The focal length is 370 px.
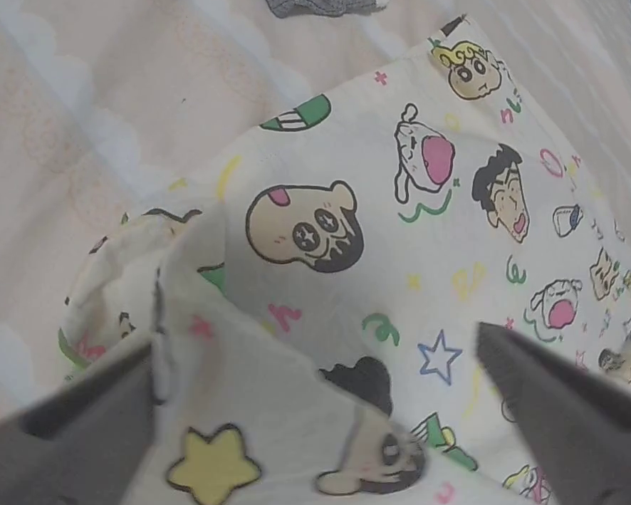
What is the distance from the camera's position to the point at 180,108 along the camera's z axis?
0.436ft

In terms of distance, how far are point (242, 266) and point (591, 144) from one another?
341mm

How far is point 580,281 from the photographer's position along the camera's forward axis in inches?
9.07

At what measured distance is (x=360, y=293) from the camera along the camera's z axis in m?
0.152

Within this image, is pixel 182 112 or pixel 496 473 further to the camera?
pixel 496 473

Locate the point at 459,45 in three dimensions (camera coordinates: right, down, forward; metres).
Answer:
(0.084, -0.116, 0.181)

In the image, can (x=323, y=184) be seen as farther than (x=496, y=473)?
No

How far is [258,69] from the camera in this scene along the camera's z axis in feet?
0.491

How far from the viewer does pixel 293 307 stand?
13.5cm

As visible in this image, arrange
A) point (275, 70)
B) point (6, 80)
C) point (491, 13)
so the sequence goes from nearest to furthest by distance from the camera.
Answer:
point (6, 80) → point (275, 70) → point (491, 13)

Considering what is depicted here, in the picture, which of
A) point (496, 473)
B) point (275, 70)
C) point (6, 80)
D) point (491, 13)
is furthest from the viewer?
point (491, 13)

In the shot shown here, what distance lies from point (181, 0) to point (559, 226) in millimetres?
264

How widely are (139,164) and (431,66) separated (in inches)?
6.43

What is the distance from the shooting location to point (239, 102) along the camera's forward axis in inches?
5.67

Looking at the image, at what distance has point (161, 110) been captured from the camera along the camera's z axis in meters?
0.130

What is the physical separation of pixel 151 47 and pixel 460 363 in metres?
0.202

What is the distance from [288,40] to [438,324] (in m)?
0.155

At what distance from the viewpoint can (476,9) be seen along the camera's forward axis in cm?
23.4

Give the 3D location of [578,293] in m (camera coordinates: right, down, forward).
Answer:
(0.181, 0.038, 0.229)

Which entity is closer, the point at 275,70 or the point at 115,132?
the point at 115,132

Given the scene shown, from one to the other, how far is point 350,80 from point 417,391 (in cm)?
14.8

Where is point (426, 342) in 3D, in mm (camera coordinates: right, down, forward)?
(50, 43, 170)

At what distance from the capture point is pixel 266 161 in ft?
0.457
